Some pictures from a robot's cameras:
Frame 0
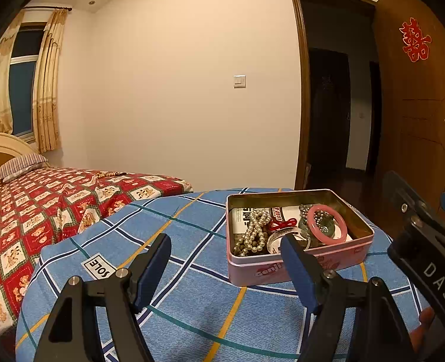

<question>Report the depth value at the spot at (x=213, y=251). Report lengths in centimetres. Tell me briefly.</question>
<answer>The camera is 24.3 cm from the spot at (x=213, y=251).</answer>
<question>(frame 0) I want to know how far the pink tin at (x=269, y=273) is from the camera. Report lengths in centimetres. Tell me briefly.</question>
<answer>Around 17.7 cm.</answer>
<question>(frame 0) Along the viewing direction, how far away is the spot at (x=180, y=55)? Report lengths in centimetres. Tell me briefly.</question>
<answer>119.3 cm from the camera.</answer>
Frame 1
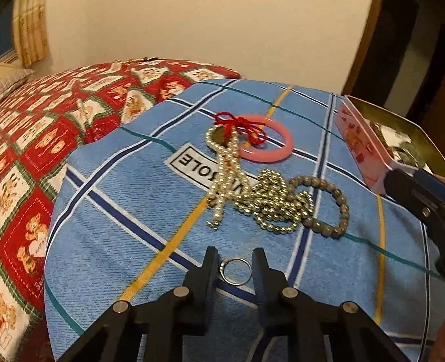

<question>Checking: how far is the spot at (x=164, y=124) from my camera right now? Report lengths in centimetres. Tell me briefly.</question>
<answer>Around 19.9 cm.</answer>
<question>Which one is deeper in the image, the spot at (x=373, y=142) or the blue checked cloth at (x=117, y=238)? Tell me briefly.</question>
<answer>I'd go with the spot at (x=373, y=142).</answer>
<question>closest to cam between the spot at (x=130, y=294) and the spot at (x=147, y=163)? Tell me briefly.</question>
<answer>Pretty sure it's the spot at (x=130, y=294).</answer>
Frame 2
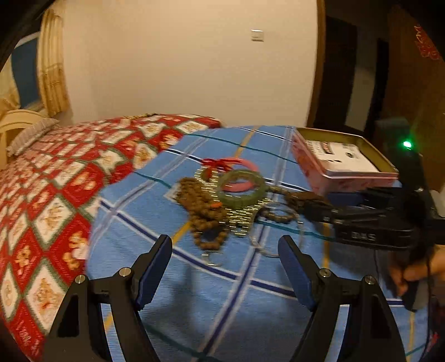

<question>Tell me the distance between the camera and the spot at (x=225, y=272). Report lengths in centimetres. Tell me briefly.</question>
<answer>The camera is 14.2 cm from the spot at (x=225, y=272).</answer>
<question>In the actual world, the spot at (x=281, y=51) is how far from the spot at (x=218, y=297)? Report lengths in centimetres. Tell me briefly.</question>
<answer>Approximately 140.0 cm.</answer>
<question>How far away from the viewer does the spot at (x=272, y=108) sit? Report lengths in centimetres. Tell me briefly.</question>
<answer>Somewhere near 119.8 cm.</answer>
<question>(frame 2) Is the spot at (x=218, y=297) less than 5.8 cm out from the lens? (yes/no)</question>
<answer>no</answer>
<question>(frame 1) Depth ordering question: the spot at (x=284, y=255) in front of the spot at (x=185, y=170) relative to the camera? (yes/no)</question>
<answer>yes</answer>
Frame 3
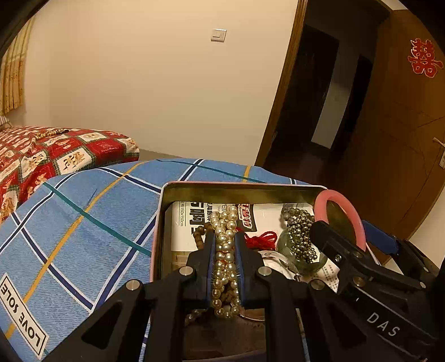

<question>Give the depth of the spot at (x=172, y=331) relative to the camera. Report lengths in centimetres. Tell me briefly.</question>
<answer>3.9 cm from the camera.</answer>
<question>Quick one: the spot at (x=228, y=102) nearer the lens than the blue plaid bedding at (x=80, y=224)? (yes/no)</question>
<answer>no</answer>
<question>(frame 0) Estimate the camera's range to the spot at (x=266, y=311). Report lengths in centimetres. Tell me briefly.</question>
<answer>I'd estimate 14.8 cm.</answer>
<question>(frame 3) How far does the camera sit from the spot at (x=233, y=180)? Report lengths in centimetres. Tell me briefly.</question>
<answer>24.9 cm from the camera.</answer>
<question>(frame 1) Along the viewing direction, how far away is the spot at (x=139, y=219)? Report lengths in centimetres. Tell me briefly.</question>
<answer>Maybe 12.3 cm.</answer>
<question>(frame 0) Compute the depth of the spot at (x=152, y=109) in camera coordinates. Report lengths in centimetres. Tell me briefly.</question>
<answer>Approximately 140.9 cm.</answer>
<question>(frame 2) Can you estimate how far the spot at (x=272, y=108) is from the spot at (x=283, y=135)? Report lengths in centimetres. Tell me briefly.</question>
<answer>It comes to 102.1 cm.</answer>
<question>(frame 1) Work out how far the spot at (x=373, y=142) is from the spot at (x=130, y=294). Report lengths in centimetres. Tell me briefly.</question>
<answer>25.7 cm or so.</answer>
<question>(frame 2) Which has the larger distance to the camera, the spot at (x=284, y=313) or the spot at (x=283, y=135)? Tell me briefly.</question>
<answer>That's the spot at (x=283, y=135).</answer>
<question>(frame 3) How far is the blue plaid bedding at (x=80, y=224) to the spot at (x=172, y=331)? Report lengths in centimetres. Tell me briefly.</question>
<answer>Somewhere around 17.3 cm.</answer>
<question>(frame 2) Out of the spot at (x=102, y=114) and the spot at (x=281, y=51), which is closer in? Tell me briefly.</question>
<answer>The spot at (x=281, y=51) is in front.</answer>
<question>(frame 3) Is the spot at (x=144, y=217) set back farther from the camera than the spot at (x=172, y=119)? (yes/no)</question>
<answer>no</answer>
